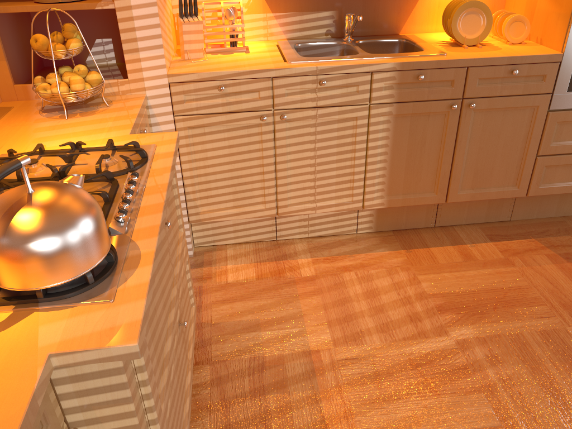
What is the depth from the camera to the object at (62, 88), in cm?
186.1
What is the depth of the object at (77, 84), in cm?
186.3
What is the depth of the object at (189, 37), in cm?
230.2
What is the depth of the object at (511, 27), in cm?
246.4
